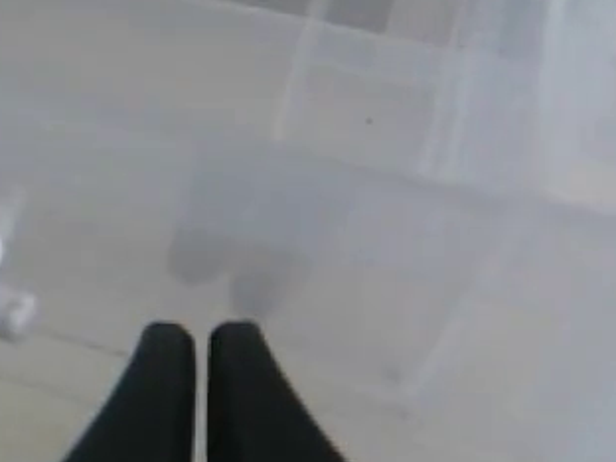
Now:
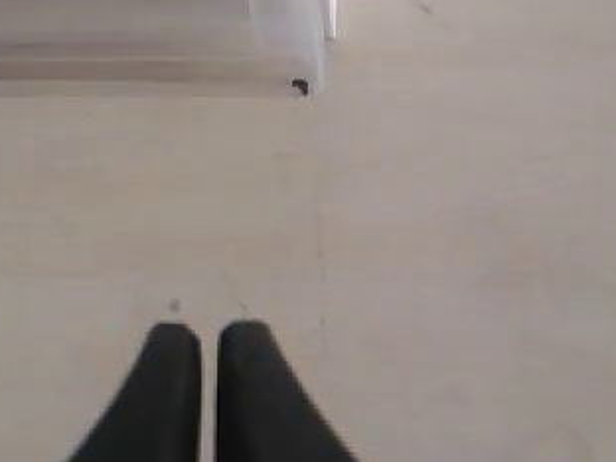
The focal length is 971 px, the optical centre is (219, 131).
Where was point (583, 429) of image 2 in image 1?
out of view
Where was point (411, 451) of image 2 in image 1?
out of view
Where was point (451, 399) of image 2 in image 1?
out of view
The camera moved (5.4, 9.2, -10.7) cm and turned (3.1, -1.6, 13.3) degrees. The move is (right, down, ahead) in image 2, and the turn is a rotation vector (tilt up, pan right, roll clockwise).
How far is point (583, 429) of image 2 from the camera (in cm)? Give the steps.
Same point in image 1: out of view, so can't triangulate
Estimated depth ≈ 29.9 cm
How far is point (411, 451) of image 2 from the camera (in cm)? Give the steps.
Same point in image 1: out of view, so can't triangulate
Estimated depth ≈ 30.4 cm
